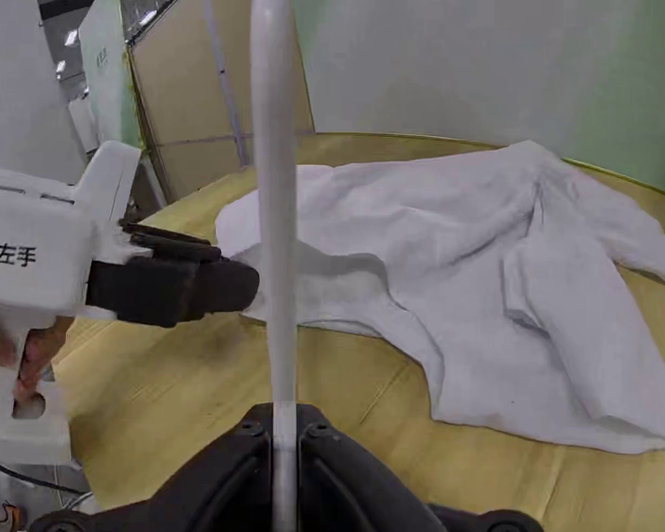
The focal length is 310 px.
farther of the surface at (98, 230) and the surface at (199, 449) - The surface at (199, 449)
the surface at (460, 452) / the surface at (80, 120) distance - 347.8 centimetres
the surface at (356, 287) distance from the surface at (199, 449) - 17.2 centimetres
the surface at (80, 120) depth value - 207.0 centimetres
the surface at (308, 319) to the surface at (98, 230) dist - 16.6 centimetres
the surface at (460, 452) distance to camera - 14.1 centimetres
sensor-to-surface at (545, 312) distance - 20.2 centimetres
